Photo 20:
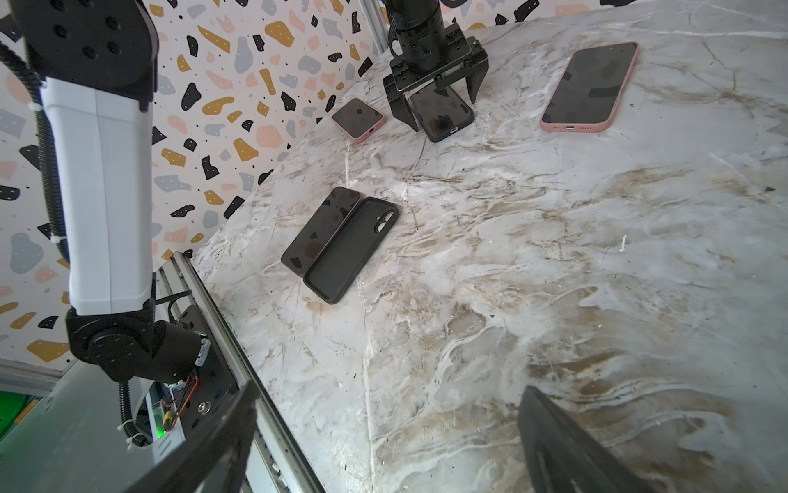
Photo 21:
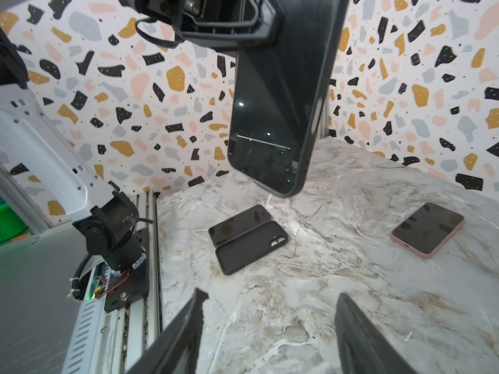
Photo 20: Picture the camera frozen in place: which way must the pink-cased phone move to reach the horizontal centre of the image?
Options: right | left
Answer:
left
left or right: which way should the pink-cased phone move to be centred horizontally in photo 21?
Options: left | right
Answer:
left
